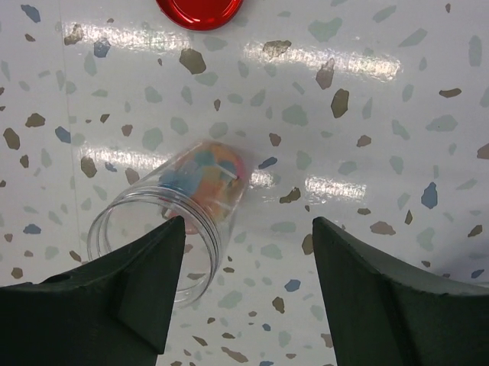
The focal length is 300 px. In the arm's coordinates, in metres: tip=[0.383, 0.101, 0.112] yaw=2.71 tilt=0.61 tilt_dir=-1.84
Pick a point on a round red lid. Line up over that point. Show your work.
Round red lid: at (192, 14)
Where the gripper would land: (263, 176)
Gap right in the image ≈ -0.049 m
Gap up in the image ≈ 0.117 m
Image right, in the arm's axes = (cos(yaw), sin(yaw)) = (cos(2.71), sin(2.71)) = (-0.908, 0.418)
Image up, in the arm's axes = (-sin(yaw), cos(yaw)) = (-0.418, -0.908)
Move = gap right * image right + gap up * image up = -0.049 * (-0.908, 0.418) + 0.117 * (-0.418, -0.908) = (-0.004, -0.127) m
Target = tip + move = (0.383, 0.101) + (-0.004, -0.127) = (0.379, -0.026) m
Length of the move = sqrt((-0.004)^2 + (-0.127)^2) = 0.127 m
Lined up to begin with (within 0.02 m)? 0.127 >= 0.02, so no
